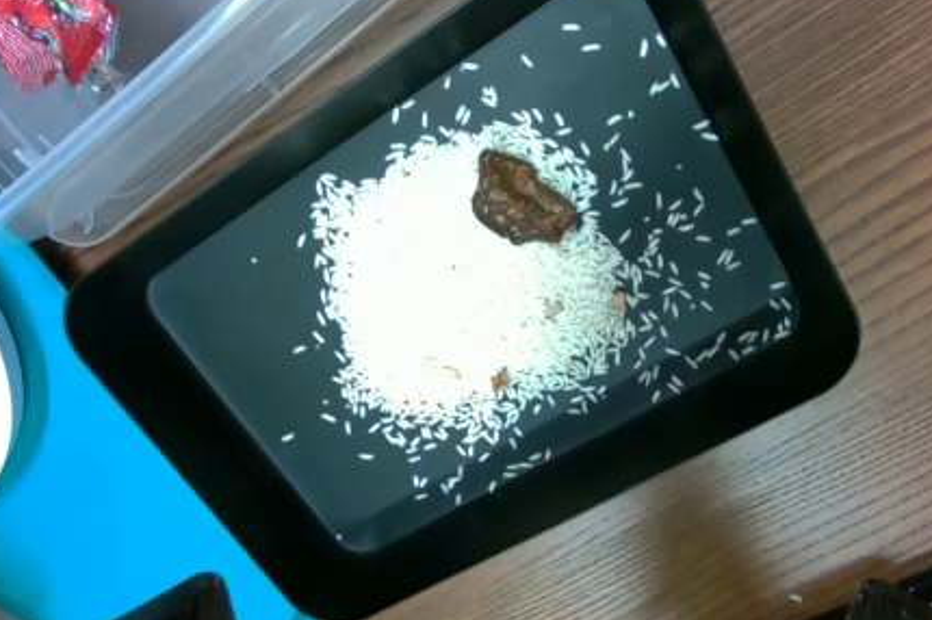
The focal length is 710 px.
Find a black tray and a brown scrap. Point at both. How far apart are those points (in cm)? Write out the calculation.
Black tray: at (187, 317), depth: about 31.6 cm
Brown scrap: at (521, 207), depth: about 26.7 cm
Offset in the image plane: about 15.7 cm
Depth offset = 31.6 - 26.7 = 4.9 cm
Straight-line distance = sqrt(offset in the image plane^2 + depth offset^2) = sqrt(15.7^2 + 4.9^2) = 16.4 cm
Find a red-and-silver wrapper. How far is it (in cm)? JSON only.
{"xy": [44, 20], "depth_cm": 22.8}
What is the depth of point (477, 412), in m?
0.32
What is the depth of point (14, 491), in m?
0.35
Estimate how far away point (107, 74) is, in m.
0.27
